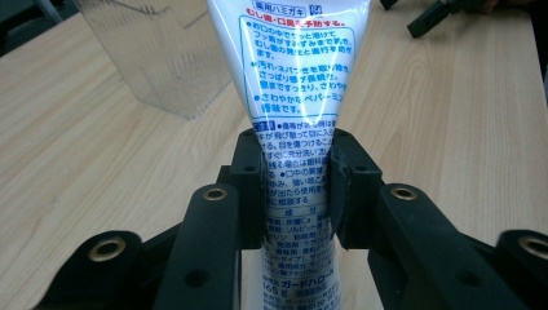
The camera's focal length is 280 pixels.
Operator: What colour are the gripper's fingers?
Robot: Black
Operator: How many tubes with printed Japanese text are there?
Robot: There is one tube with printed Japanese text.
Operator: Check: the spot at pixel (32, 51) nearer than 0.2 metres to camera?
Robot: No.
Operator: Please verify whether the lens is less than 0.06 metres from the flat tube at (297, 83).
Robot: No.
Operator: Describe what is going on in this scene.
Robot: A gripper is holding a white toothpaste tube covered in Japanese print between its two jaws, above a light wood-grain table. A clear plastic container sits on the table behind it to the left, and some dark objects are near the top of the view.
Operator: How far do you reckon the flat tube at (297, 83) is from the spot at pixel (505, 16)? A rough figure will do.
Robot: Around 0.43 metres.
